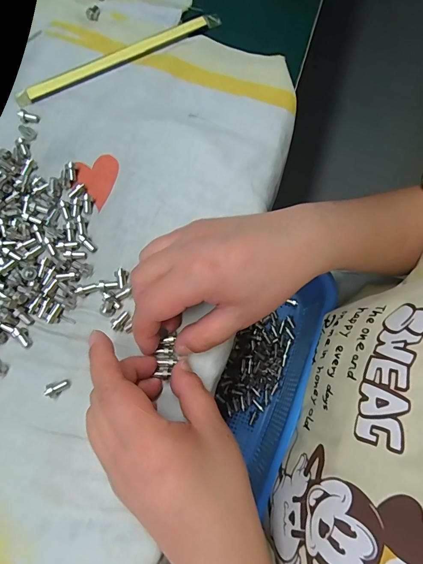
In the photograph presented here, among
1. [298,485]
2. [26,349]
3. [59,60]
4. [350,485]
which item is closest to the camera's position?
[350,485]

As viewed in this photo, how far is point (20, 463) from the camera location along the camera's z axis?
227 millimetres

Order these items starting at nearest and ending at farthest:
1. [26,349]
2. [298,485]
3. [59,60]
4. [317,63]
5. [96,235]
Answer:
[298,485], [26,349], [96,235], [59,60], [317,63]

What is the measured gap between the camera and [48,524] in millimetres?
217

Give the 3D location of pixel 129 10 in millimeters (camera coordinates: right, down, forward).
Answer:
(-78, -259, 326)

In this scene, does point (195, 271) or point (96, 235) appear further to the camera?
point (96, 235)

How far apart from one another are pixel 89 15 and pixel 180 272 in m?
0.29

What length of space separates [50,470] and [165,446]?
10.4cm

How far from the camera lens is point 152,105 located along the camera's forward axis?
29.7 centimetres

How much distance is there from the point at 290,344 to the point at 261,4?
43.7 cm

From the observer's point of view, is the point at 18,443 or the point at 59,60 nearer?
the point at 18,443

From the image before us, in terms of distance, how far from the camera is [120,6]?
0.33 m

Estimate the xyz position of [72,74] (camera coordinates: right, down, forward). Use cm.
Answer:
(-12.3, -18.5, 30.4)

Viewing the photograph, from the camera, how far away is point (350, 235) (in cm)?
22.6

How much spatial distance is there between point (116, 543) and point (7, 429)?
103 millimetres

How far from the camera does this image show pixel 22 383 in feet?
0.79

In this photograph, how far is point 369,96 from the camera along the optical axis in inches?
54.11

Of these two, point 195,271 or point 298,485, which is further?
point 298,485

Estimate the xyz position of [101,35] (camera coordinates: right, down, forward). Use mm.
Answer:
(-102, -229, 317)

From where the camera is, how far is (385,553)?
162mm

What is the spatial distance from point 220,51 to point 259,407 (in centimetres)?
35.6

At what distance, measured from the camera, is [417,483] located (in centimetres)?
16.9

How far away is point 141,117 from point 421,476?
31.4 cm
